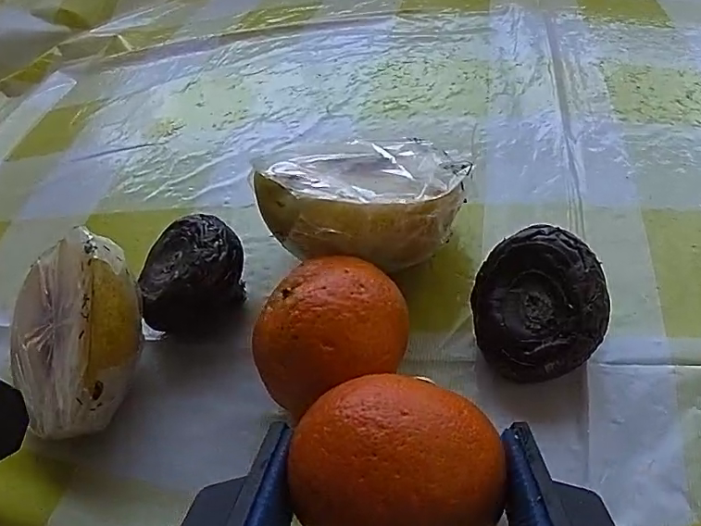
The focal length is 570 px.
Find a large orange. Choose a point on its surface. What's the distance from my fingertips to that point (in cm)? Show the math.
Where the fingertips would meet: at (405, 457), depth ≈ 12.9 cm
Large orange: at (394, 460), depth ≈ 9.8 cm
Forward = object depth − fingertip depth = 9.8 − 12.9 = -3.1 cm
Right of the fingertips ≈ -0.2 cm
Down from the fingertips ≈ -0.8 cm
Total distance = √(forward² + right² + down²) = √((-3.1)² + (-0.2)² + (-0.8)²) = 3.2 cm
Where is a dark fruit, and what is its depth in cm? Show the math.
Location: (537, 301)
Edges: (521, 230), (557, 376)
Size in the image = √((557 − 521)² + (376 − 230)²) = 150 px
True size ≈ 3.8 cm
Depth = focal length × true size / size in the image = 570 × 3.8 / 150 = 14.4 cm
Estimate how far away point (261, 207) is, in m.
0.164
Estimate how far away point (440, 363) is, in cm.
15.6
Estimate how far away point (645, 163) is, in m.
0.201
